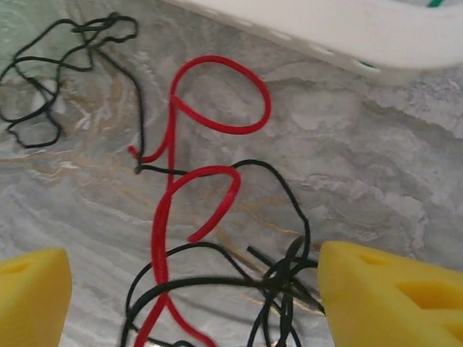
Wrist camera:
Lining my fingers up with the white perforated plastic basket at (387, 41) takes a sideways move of 3.1 centimetres right.
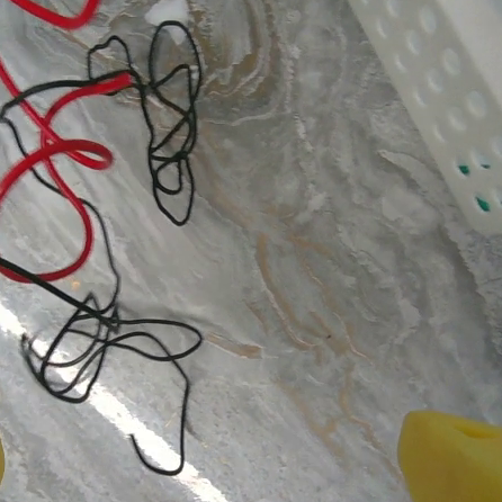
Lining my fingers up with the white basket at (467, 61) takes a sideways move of 6.4 centimetres right.
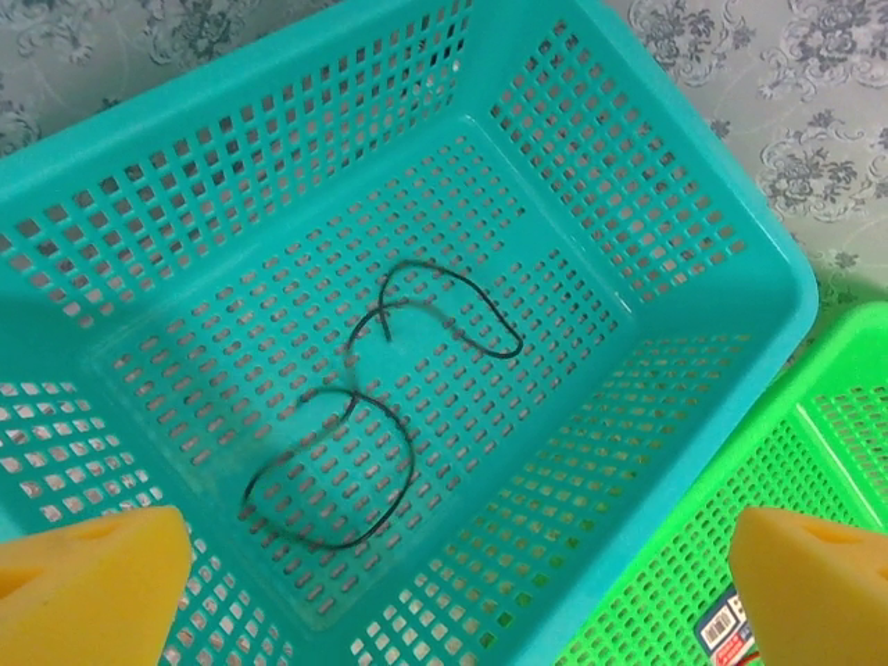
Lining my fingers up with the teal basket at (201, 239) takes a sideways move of 13.0 centimetres left.
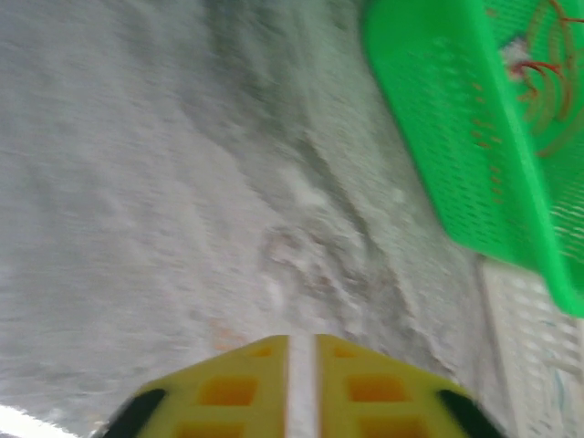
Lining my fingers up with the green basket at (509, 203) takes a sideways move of 11.2 centimetres right.
